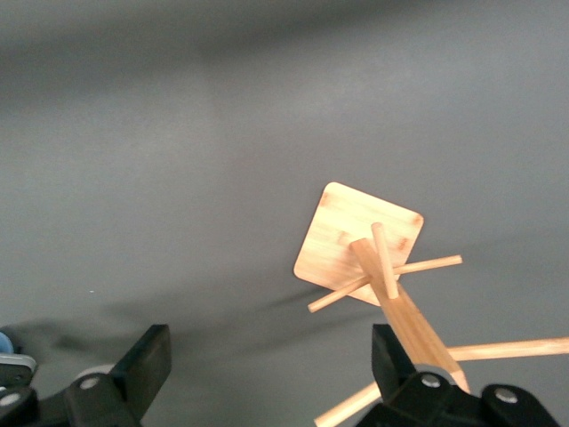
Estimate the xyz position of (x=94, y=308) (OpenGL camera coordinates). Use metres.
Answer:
(-0.326, -0.158, -0.578)

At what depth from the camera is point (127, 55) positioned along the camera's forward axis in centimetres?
51.7

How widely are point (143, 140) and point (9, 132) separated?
0.708ft

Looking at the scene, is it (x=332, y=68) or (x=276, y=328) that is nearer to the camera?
(x=332, y=68)

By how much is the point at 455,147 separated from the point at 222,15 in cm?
40.2

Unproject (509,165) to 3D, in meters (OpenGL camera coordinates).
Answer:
(0.343, 0.075, -0.524)

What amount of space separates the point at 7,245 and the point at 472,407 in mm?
698

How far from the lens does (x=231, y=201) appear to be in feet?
1.79

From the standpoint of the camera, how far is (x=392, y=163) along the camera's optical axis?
52.9 centimetres

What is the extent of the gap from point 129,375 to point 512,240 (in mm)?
592

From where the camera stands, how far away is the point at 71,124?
535mm

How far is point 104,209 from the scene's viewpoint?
1.815 ft

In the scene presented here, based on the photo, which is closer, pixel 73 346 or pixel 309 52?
pixel 309 52

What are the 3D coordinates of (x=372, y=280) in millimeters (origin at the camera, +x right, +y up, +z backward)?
(98, -75, -391)

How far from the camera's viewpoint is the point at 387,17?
0.50m

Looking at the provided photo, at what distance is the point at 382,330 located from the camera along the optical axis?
0.14 m

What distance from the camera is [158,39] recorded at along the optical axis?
0.51 metres

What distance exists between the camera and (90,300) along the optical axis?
0.58m

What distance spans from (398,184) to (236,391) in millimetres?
444

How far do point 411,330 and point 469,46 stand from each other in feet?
1.46

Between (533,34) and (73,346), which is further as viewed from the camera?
(73,346)
